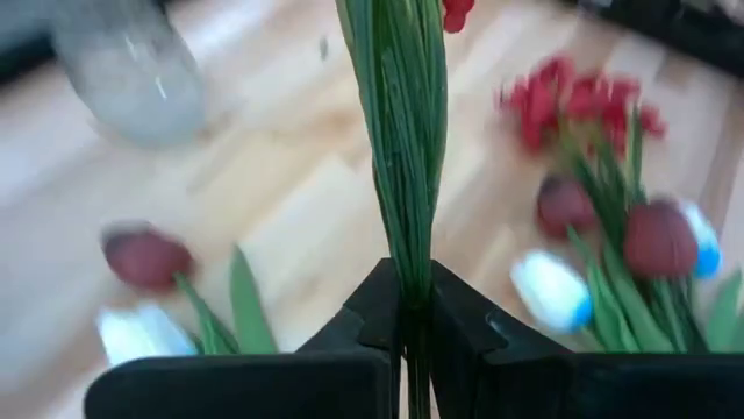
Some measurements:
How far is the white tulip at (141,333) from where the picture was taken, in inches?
6.8 inches
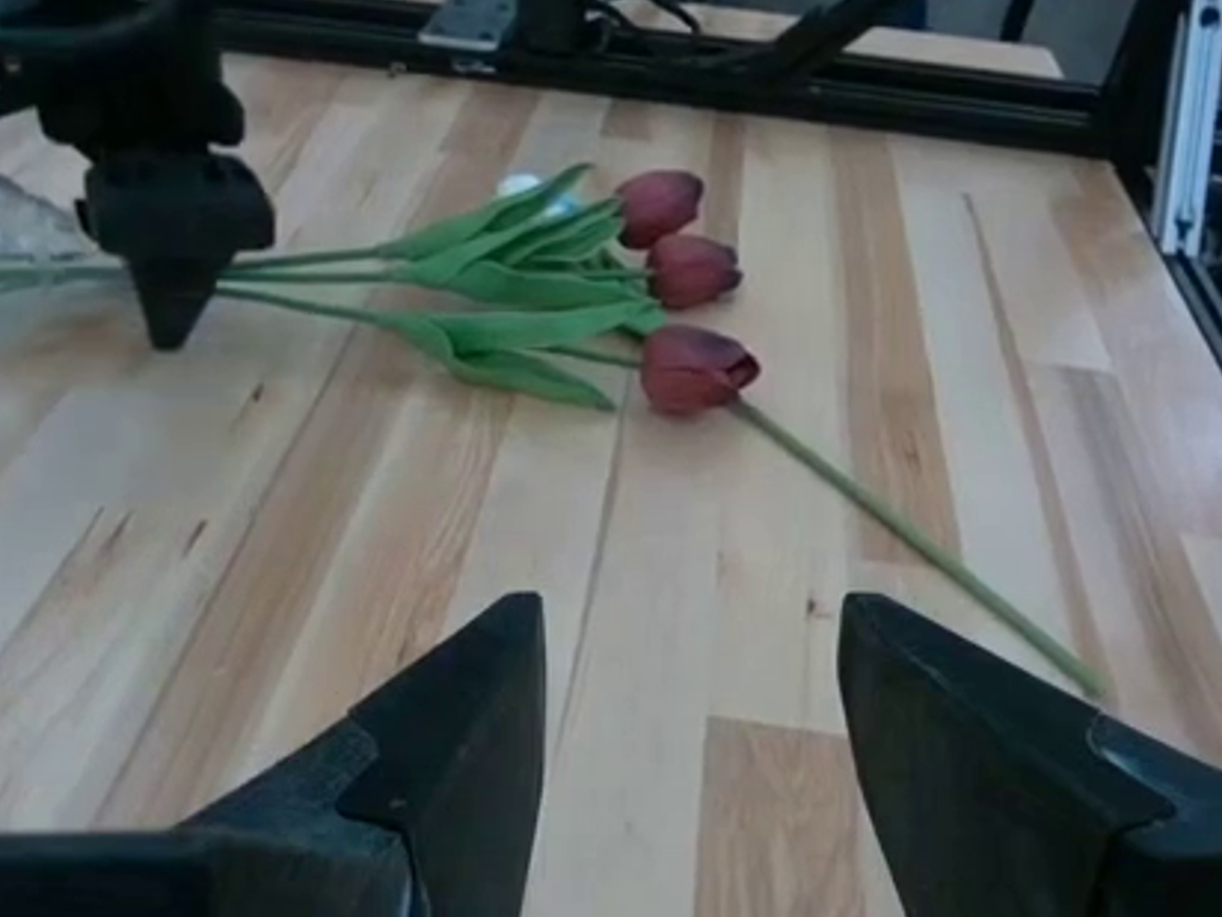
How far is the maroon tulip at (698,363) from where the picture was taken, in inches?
15.3 inches
